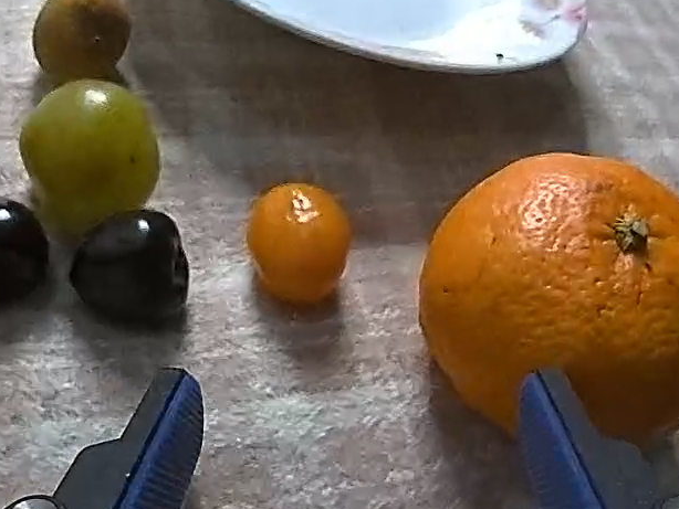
Which way, left or right, should the view swing so the shot moves off the small mandarin near <300, 232> and onto the big orange near <571, 262>?
[A] right
[B] left
-> A
Asked to hand over the right-hand one of the two as seen in the picture, which would you give, the green fruit near <91, 157> or the big orange near <571, 262>?
[A] the green fruit
[B] the big orange
-> B
Seen from the reverse side of a transparent slide of this photo, which side of the small mandarin near <300, 232> is the green fruit near <91, 157> on: left or right?
[A] left
[B] right
-> B
With image rows numbered from the top starting at zero, is the row number of the green fruit near <91, 157> smaller than that of the big orange near <571, 262>?
[A] yes
[B] no
-> A
